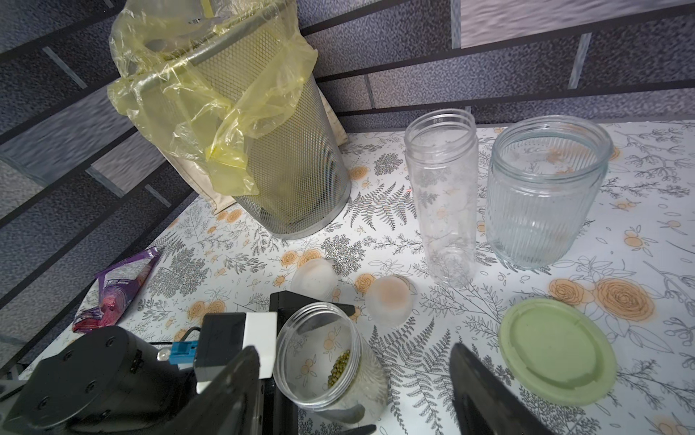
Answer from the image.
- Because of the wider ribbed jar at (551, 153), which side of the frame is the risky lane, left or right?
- right
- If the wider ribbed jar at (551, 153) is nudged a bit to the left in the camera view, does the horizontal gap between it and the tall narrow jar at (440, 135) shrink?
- yes
